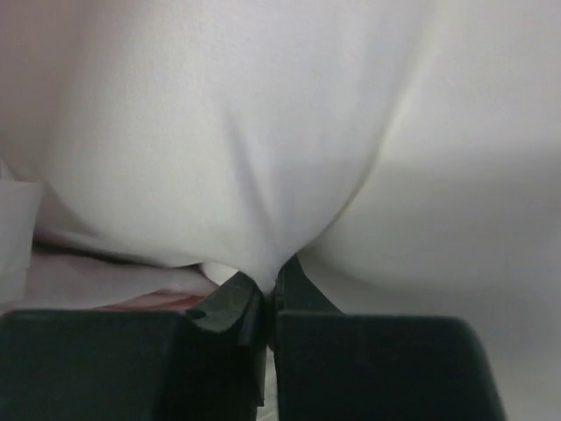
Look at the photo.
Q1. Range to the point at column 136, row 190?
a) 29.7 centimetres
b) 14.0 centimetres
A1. b

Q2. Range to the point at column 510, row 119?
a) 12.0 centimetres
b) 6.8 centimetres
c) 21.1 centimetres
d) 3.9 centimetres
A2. a

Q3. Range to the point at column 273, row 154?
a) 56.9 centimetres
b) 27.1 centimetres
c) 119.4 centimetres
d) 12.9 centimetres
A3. d

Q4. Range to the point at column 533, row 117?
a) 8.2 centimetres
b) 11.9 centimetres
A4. b

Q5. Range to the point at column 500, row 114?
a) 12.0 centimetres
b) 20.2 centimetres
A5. a

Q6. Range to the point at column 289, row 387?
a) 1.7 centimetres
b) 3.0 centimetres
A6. b

